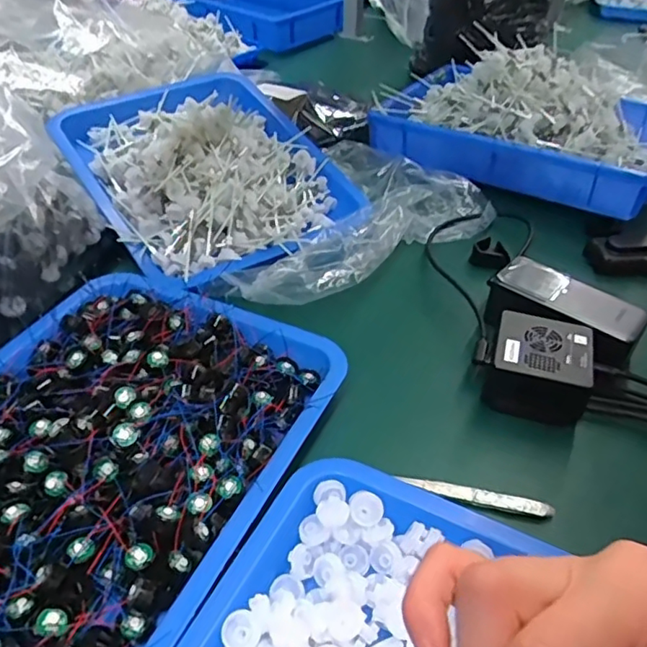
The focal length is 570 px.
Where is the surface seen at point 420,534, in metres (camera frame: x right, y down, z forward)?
(0.061, 0.133, 0.351)

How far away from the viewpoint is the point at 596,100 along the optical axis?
726 millimetres

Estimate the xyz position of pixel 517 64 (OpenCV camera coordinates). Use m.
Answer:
(0.239, -0.317, 0.709)

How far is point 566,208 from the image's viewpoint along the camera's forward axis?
2.231ft

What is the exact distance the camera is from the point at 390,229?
58.9 centimetres

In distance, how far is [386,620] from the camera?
0.317 metres

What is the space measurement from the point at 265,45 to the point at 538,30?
0.474 meters

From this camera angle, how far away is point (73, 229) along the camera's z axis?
0.552 meters

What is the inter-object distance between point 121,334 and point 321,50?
0.990 metres

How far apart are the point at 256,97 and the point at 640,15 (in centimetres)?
149.8

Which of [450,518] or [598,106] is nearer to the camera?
[450,518]

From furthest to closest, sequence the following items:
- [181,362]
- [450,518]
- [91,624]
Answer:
[181,362], [450,518], [91,624]

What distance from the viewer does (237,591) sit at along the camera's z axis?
327mm

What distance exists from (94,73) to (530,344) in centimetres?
64.1

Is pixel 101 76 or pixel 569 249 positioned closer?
pixel 569 249

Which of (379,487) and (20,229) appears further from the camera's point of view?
(20,229)

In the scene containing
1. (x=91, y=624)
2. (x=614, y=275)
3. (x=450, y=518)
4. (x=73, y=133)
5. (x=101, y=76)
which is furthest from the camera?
(x=101, y=76)

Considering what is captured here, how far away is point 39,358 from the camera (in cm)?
45.5

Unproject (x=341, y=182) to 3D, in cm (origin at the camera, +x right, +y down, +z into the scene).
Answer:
(2.1, -16.0, 66.0)

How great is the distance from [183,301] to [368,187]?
29.9cm

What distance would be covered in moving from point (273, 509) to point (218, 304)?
0.198 meters

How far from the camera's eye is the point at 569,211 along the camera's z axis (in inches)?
26.57

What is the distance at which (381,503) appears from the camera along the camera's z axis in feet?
1.184
